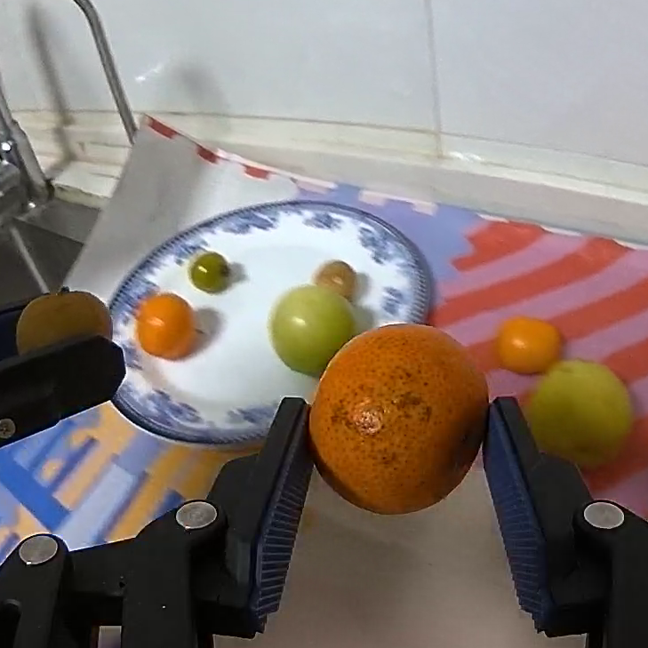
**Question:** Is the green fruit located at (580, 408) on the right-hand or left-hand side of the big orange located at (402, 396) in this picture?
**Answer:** right

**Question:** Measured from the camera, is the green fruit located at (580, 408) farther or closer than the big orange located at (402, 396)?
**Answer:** farther

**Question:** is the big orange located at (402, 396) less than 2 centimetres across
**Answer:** no

